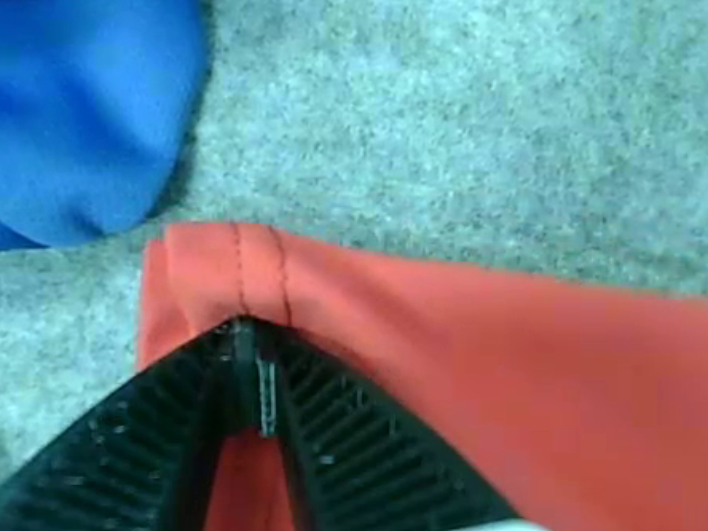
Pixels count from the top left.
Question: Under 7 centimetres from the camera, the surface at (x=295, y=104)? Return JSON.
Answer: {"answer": false}

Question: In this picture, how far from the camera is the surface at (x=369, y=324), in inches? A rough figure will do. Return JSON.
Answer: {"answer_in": 5}

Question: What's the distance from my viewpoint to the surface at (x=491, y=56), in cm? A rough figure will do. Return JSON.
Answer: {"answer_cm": 14}

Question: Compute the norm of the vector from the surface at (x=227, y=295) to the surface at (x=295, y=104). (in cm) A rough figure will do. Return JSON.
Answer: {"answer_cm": 4}

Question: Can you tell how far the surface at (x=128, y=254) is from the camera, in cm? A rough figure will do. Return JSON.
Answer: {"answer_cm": 13}

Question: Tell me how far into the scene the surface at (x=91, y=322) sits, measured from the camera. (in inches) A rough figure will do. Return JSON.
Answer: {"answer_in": 5}

